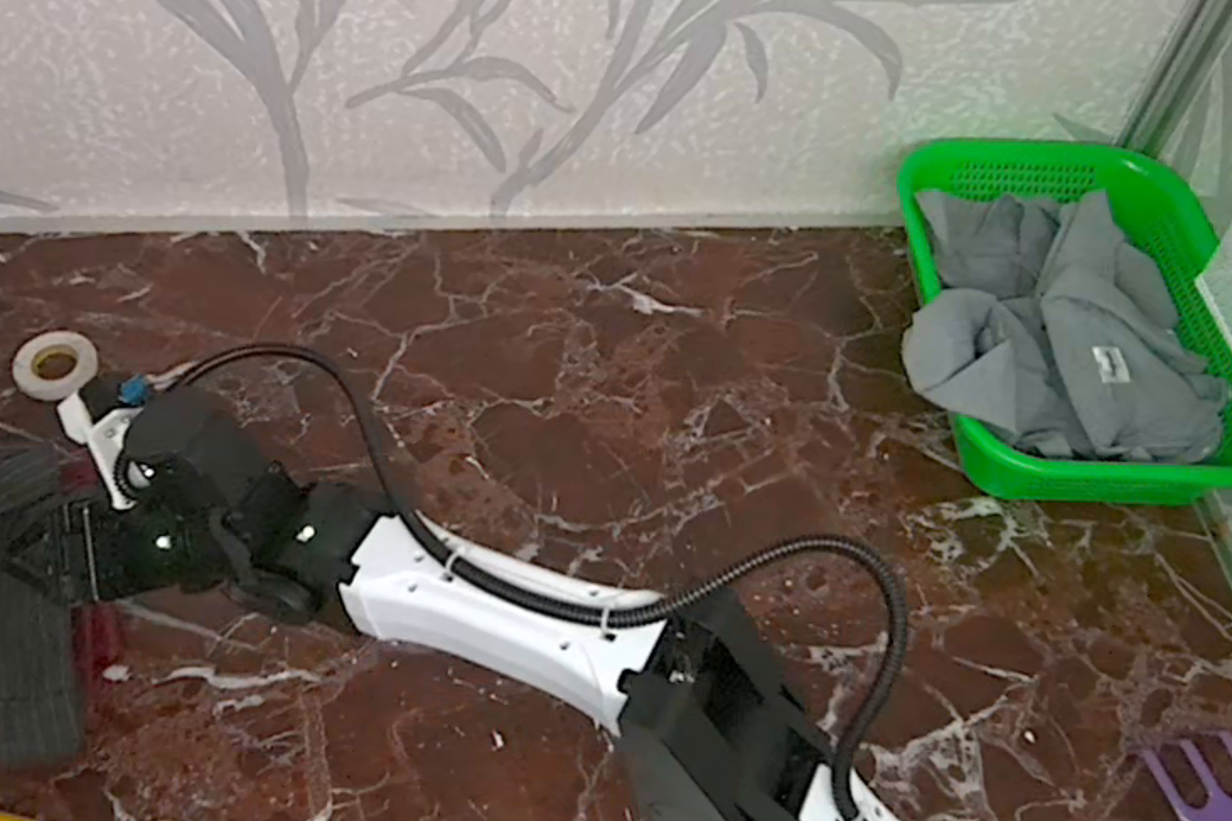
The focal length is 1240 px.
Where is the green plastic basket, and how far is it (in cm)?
(1077, 346), 104.8 cm
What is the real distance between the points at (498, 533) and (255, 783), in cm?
27.5
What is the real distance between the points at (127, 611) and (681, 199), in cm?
67.8
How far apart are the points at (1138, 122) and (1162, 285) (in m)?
0.167
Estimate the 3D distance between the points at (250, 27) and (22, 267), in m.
0.338
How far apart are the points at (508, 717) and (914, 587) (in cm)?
34.7
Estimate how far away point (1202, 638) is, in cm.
97.2
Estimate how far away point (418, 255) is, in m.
1.232
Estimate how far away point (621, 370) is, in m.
1.139
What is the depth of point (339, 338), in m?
1.165
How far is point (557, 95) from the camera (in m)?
1.179
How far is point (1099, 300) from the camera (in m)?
1.035
